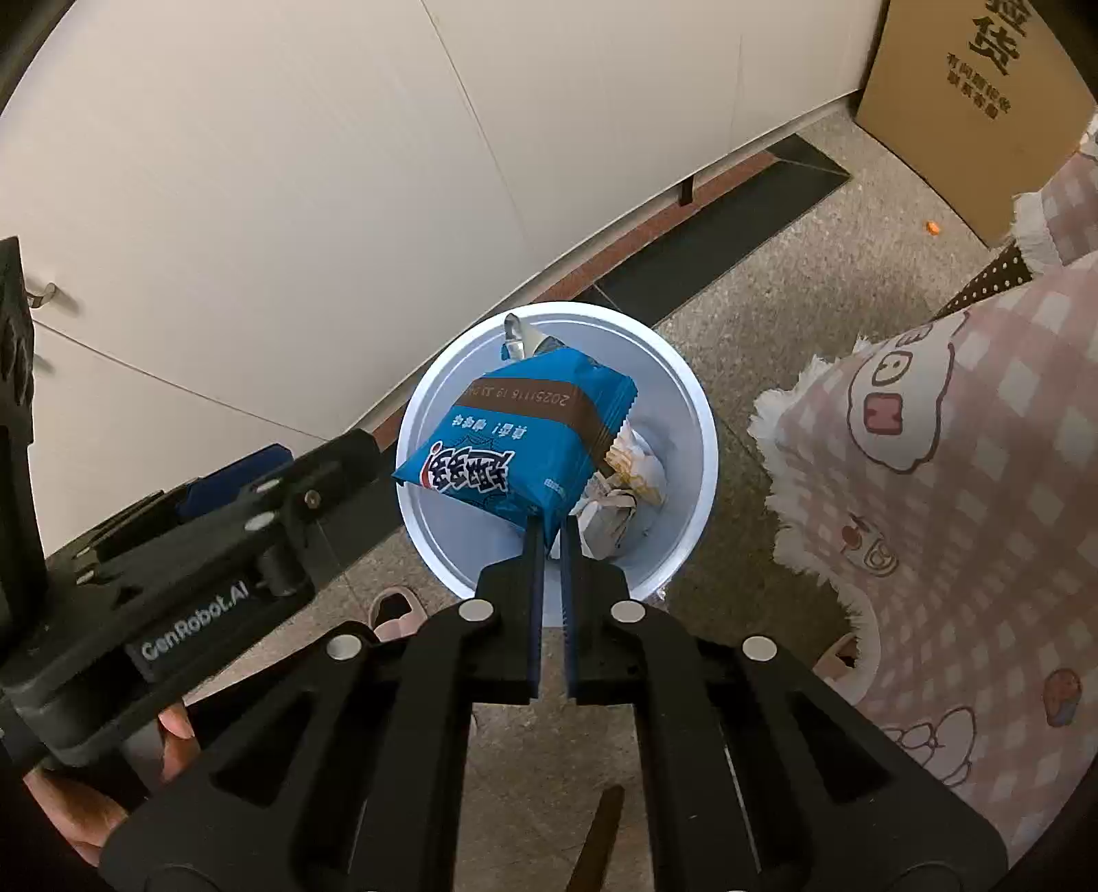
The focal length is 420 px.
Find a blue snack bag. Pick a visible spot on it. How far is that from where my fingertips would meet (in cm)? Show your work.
Where the fingertips would meet: at (555, 540), depth ≈ 12.9 cm
Blue snack bag: at (520, 444), depth ≈ 12.9 cm
Forward = object depth − fingertip depth = 12.9 − 12.9 = 0.0 cm
Right of the fingertips ≈ -1.1 cm
Down from the fingertips ≈ -3.0 cm
Total distance = √(forward² + right² + down²) = √(0.0² + (-1.1)² + (-3.0)²) = 3.2 cm
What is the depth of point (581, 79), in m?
0.309
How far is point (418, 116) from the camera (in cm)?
26.4
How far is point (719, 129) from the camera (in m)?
0.479
